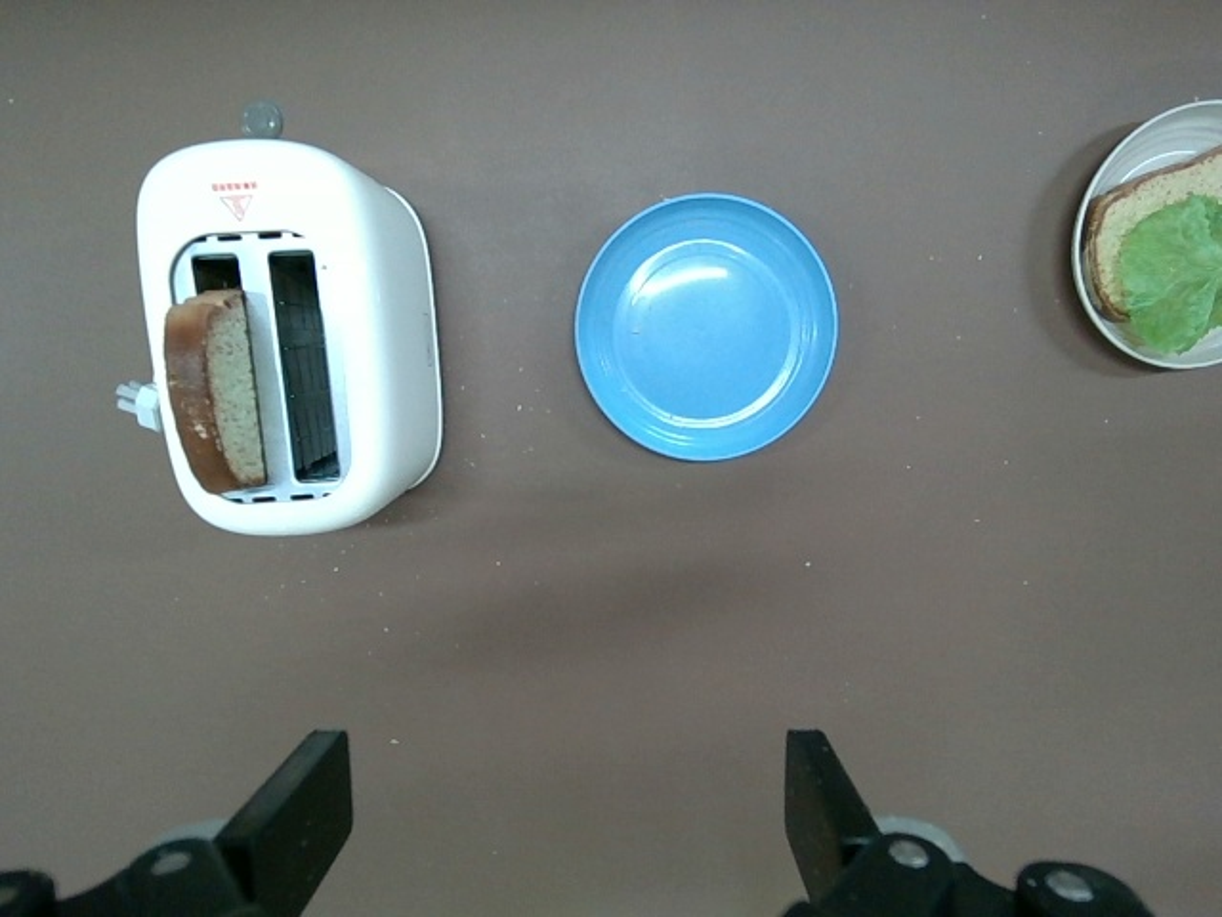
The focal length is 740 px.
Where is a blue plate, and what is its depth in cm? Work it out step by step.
Location: (707, 304)
Edges: (706, 195), (706, 459)
Size in the image = 459 - 195 = 264 px
Actual size ≈ 19.7 cm
Distance from the camera = focal length × actual size / size in the image = 740 × 19.7 / 264 = 55.2 cm
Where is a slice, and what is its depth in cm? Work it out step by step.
Location: (210, 371)
Edges: (200, 294), (224, 491)
Size in the image = √((224 - 200)² + (491 - 294)²) = 198 px
Actual size ≈ 10.1 cm
Distance from the camera = focal length × actual size / size in the image = 740 × 10.1 / 198 = 37.7 cm
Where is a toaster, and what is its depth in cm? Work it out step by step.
Location: (273, 220)
Edges: (280, 140), (280, 533)
Size in the image = 533 - 140 = 393 px
Actual size ≈ 21.8 cm
Distance from the camera = focal length × actual size / size in the image = 740 × 21.8 / 393 = 41.0 cm
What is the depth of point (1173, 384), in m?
0.608
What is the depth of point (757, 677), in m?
0.633
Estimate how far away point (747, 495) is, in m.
0.606
